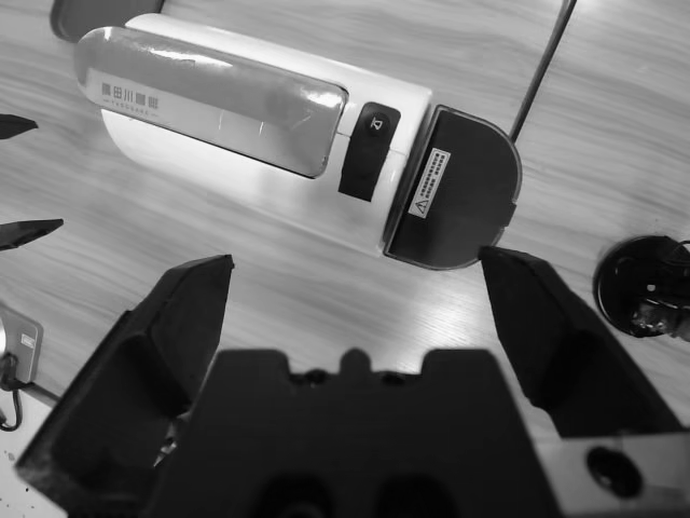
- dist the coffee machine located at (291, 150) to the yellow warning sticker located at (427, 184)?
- About 93 millimetres
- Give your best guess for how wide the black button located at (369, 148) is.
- About 20 millimetres
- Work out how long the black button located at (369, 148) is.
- About 47 millimetres
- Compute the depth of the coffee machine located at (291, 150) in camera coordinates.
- About 174 millimetres
